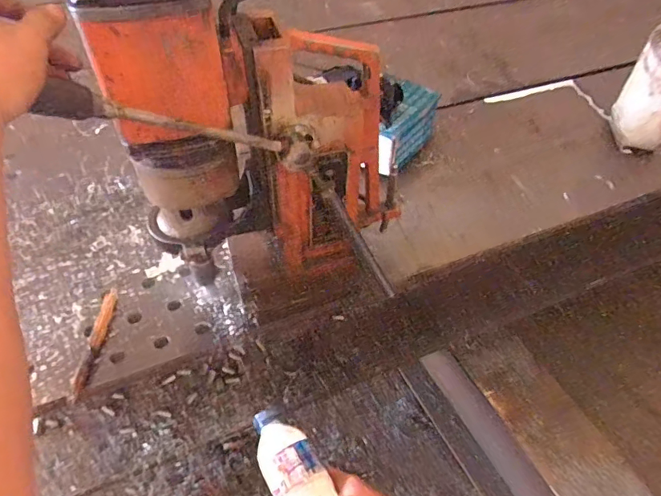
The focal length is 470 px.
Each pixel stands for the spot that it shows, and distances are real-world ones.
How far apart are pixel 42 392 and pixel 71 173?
516mm

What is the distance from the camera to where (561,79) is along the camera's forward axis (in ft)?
4.271

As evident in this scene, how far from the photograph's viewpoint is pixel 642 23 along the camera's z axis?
3.543 ft

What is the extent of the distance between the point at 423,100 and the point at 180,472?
3.859 feet

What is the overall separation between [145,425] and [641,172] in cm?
130.5

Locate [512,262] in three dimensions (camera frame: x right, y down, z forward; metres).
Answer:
(0.395, 0.030, 1.003)

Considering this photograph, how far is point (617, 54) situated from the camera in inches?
45.07

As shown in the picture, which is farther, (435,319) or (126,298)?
(435,319)

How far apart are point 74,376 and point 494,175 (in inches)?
37.12

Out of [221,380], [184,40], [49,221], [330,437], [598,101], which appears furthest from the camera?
[330,437]

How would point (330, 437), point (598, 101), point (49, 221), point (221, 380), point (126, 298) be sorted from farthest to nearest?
point (330, 437), point (598, 101), point (221, 380), point (49, 221), point (126, 298)

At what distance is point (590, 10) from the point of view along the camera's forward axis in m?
1.223

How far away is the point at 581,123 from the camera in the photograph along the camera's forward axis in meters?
1.235

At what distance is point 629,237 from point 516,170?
378 millimetres

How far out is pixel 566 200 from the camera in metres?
1.053

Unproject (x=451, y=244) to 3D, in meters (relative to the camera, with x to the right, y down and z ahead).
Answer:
(0.257, -0.008, 0.989)

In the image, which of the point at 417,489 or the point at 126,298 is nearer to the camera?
the point at 126,298

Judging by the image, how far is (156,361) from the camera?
781mm

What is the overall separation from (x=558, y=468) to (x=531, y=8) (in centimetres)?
122.6

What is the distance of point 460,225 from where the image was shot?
100.9cm

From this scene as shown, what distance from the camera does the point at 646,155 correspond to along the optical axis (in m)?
1.119

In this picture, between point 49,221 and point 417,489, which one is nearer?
point 49,221

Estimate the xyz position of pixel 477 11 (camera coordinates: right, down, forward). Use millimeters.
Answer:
(439, -703, 1387)
